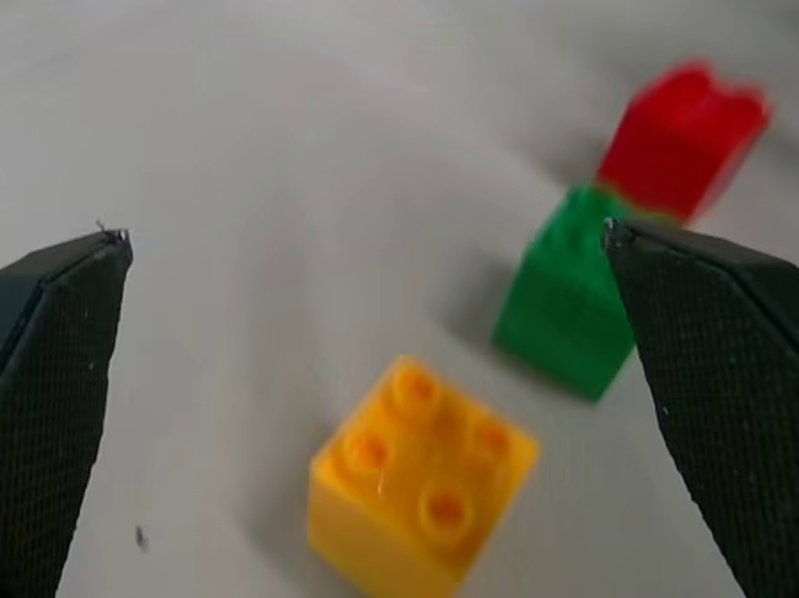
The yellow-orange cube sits 5 inches from the camera.
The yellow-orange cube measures 1 inch across.
